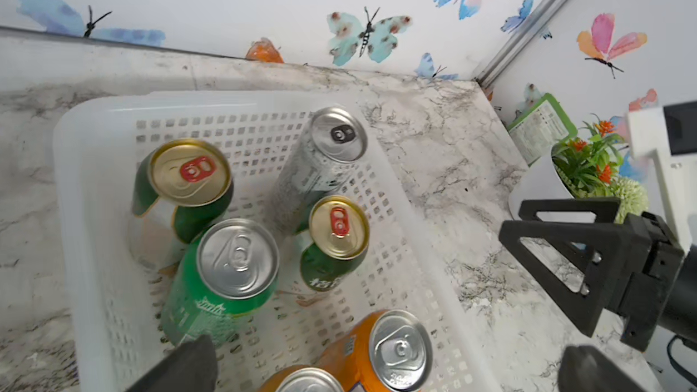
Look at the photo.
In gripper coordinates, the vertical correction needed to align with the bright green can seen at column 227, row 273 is 0.091m down.
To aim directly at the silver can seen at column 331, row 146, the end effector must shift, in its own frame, down.
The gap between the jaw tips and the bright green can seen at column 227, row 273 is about 0.185m.
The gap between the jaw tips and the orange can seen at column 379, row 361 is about 0.191m.
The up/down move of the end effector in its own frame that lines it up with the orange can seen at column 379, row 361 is 0.156m down.
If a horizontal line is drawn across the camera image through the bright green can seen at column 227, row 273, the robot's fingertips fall below it.
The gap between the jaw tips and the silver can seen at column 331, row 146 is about 0.226m.
